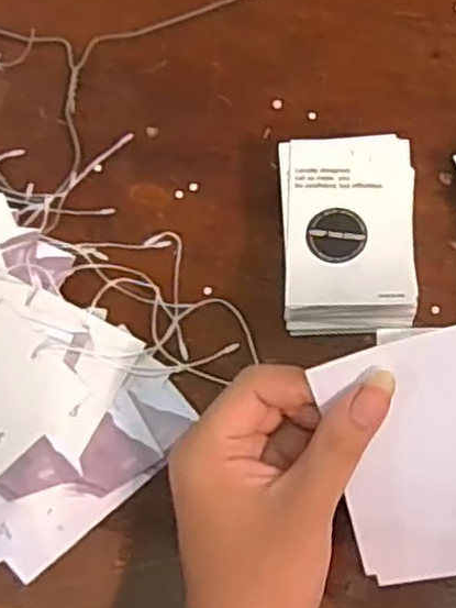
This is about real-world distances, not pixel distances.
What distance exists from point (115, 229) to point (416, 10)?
225 millimetres

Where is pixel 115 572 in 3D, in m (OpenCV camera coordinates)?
(-0.047, 0.118, 0.364)

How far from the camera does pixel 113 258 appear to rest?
0.42 m

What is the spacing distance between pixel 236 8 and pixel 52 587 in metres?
0.34

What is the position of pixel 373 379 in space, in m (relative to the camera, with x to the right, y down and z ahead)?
(0.054, 0.027, 0.280)

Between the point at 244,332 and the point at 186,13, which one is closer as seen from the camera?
the point at 244,332

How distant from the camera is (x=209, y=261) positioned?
41.3 centimetres

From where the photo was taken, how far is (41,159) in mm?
449

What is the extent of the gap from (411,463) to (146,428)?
136 mm

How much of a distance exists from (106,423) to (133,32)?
24.4 cm

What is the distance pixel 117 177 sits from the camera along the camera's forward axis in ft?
1.45

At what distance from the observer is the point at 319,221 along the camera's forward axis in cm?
36.8

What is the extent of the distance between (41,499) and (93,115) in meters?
0.21

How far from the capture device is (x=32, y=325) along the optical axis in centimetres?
38.1

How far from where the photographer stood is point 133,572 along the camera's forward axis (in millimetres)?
360

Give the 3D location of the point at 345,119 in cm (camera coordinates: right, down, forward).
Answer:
(6.8, -10.7, 42.9)

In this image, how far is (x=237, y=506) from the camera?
290 millimetres

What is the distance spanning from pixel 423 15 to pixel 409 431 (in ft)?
0.90

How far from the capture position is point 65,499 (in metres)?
0.37

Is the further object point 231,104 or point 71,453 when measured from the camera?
point 231,104
